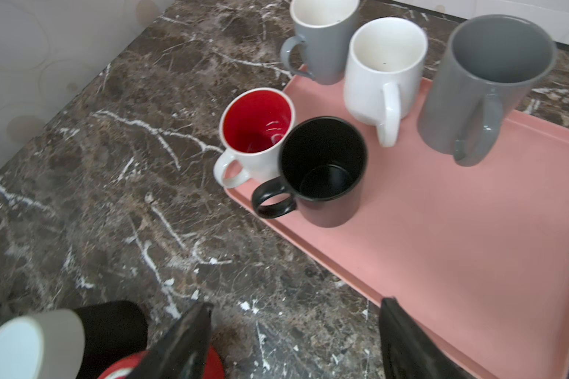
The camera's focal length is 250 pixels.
> If the white mug near (388,44) and the tall grey mug near (501,53) were both pushed rightward across the camera's view, which of the tall grey mug near (501,53) or the white mug near (388,44) would be in the lead?
the tall grey mug
> Relative to the pink tray near (479,242), is the camera's pointing error a leftward one?
yes
> Going left to right through the image, is the black mug near (322,162) the first of the tall grey mug near (501,53) and the black mug near (322,162) you would count?
yes
> Taking min over x of the image's centre point and the white mug near (388,44), which would be picked, the centre or the object?
the centre
